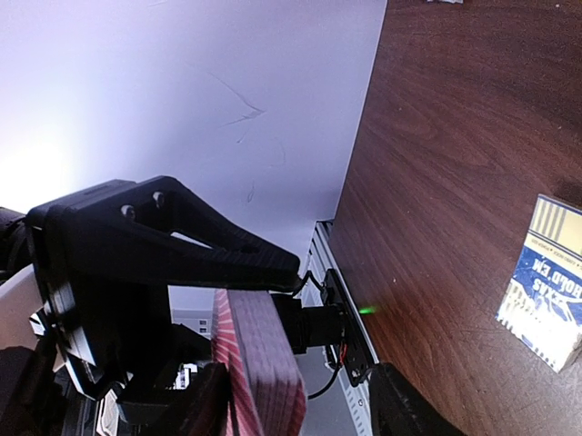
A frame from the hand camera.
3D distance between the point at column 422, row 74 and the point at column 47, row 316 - 0.369 metres
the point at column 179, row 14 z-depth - 0.359 metres
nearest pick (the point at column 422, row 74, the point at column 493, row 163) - the point at column 493, row 163
